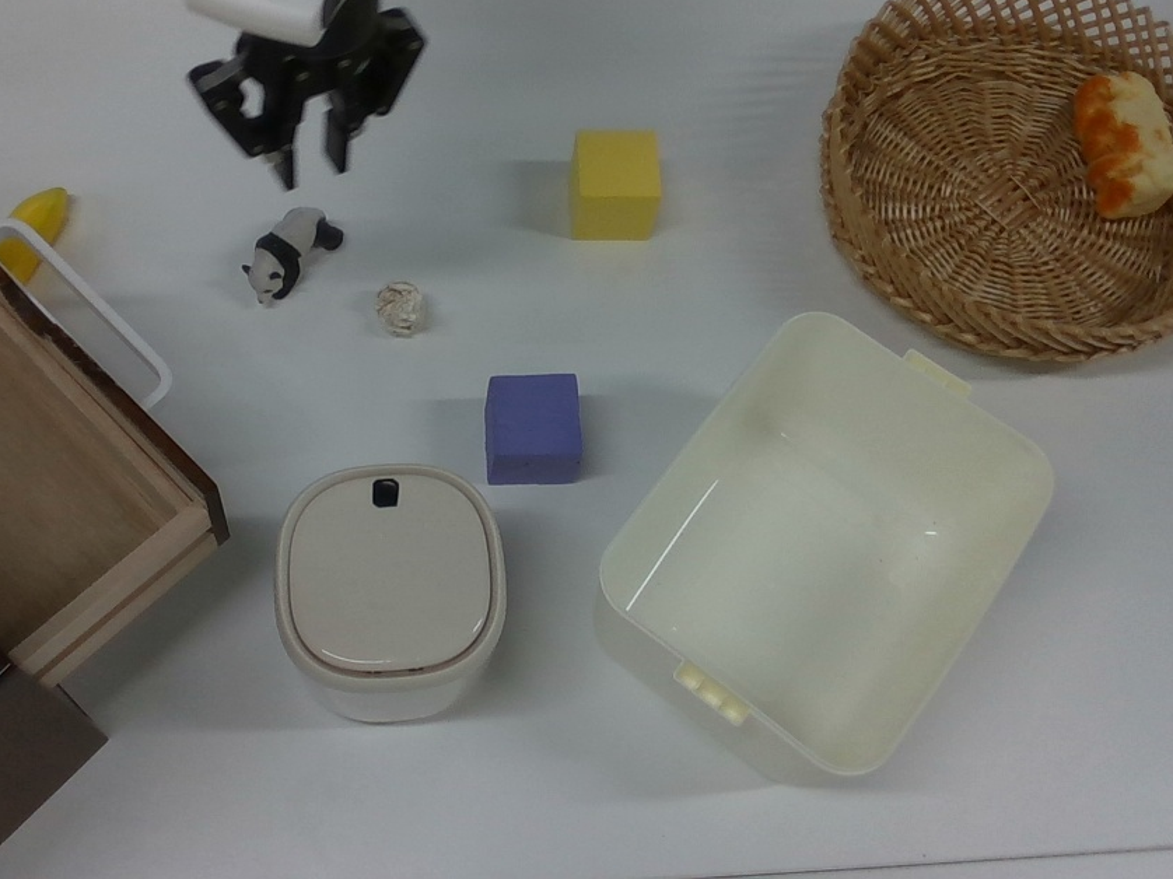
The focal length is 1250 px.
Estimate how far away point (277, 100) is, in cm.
70.3
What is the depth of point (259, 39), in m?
0.64
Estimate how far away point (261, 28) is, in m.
0.56
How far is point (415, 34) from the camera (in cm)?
69.9
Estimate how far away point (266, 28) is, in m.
0.56
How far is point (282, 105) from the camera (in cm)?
68.8
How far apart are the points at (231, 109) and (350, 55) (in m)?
0.07
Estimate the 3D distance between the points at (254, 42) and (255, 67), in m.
0.02
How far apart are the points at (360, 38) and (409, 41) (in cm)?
6.3
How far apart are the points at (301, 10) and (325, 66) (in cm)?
13.6
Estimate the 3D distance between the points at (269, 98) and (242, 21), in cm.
14.5
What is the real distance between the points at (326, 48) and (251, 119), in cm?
9.5
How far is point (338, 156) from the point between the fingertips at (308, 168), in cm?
2.2
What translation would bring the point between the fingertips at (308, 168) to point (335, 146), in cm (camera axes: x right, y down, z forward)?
1.7, -1.2, -1.2
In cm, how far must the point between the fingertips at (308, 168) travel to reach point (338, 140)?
3.1
